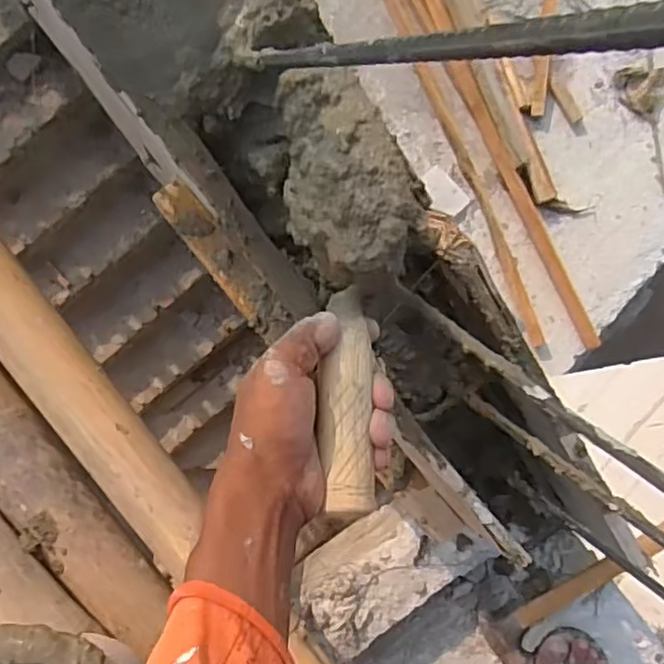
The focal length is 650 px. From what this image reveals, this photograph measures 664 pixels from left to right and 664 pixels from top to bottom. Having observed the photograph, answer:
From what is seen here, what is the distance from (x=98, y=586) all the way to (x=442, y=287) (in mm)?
448

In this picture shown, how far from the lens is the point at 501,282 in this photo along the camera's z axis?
9.338 ft

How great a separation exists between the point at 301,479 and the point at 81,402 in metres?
0.378

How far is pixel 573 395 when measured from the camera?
205.8 cm

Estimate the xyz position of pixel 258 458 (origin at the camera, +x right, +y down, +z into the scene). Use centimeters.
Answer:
(-3.9, 6.8, 34.3)

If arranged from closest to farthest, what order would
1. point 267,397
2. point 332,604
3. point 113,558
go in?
point 267,397 < point 113,558 < point 332,604

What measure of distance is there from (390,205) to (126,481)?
422 millimetres

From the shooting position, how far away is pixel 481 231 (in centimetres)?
281.6

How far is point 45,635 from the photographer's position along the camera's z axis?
1.365 feet

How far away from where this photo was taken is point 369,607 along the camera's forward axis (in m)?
0.726

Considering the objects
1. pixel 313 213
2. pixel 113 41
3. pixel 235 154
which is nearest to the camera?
pixel 313 213

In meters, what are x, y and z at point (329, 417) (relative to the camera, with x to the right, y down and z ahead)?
(-0.002, 0.050, 0.375)

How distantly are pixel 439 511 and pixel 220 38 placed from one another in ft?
1.397

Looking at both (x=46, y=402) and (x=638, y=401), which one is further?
(x=638, y=401)

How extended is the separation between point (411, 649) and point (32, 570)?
46.2cm

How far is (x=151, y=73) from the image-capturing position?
0.450 meters

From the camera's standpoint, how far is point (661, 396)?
151.8cm

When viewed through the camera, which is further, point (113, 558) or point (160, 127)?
point (113, 558)

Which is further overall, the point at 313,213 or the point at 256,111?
the point at 256,111

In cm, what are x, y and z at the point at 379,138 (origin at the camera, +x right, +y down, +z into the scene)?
(2.7, -10.9, 39.1)

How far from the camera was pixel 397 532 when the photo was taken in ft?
2.437

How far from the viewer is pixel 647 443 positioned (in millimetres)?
1392

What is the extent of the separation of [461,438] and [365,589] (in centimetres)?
21.6
